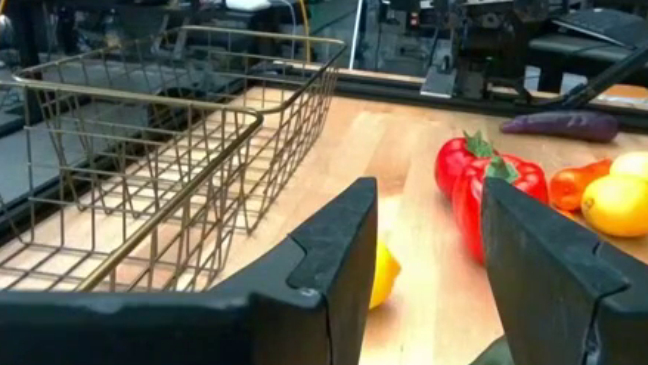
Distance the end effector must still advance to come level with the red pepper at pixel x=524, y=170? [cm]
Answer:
24.2 centimetres along the approach axis.
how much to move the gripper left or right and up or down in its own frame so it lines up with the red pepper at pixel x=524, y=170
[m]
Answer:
Move the gripper 0.095 metres to the right and 0.114 metres down.
